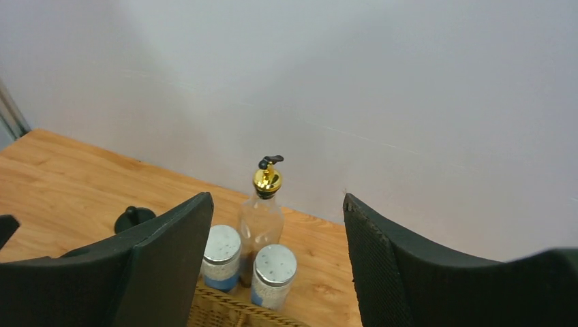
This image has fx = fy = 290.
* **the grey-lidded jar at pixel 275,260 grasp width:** 5.3 centimeters.
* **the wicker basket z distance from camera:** 45.0 centimeters.
